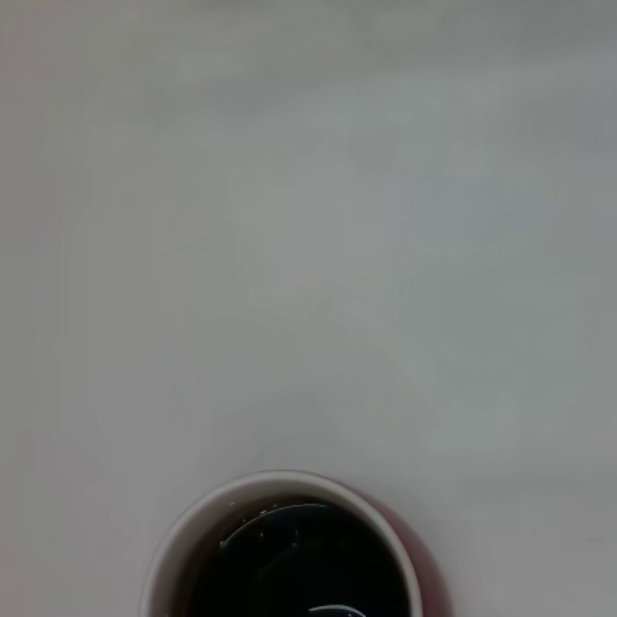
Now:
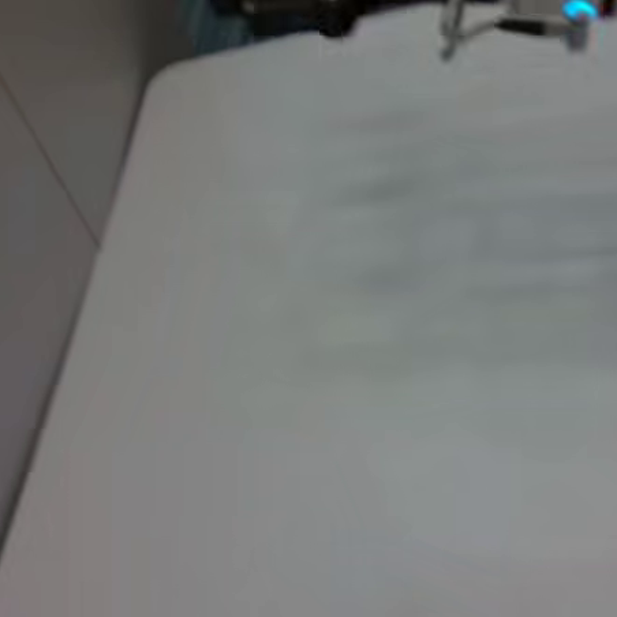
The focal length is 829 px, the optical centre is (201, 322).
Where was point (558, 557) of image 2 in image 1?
[401, 264]
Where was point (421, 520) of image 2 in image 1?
[260, 250]
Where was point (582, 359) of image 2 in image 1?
[416, 41]
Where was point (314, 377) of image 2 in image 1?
[130, 106]
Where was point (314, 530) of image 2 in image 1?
[151, 279]
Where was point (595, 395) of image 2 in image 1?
[431, 80]
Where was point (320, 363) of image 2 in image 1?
[134, 89]
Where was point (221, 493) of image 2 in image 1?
[45, 256]
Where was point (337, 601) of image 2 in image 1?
[183, 348]
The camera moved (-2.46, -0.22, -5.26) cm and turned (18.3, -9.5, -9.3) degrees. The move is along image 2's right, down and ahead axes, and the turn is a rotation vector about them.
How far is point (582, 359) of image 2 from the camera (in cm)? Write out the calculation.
Match in image 1: (416, 41)
Lens distortion: small
With the camera's turn undone = (416, 41) rotated by (-18.3, 9.5, 9.3) degrees = (579, 357)
Shift in x = 579 - 582 = -3 px, too small to triangulate
Depth ≈ 44.0 cm
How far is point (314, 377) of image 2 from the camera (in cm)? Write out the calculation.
Match in image 1: (130, 106)
Lens distortion: small
With the camera's turn undone = (130, 106) rotated by (-18.3, 9.5, 9.3) degrees = (282, 378)
Shift in x = 282 - 314 = -32 px
Pixels from centre = 282 - 201 = 81 px
Depth = (focal length * move right - pixels from centre * move ahead) / shift = (829 * (-2.46) - 81 * (-5.26)) / (-32) = (-2039.34 - (-426.06)) / (-32) = -1613.28 / (-32) = 50.4 cm
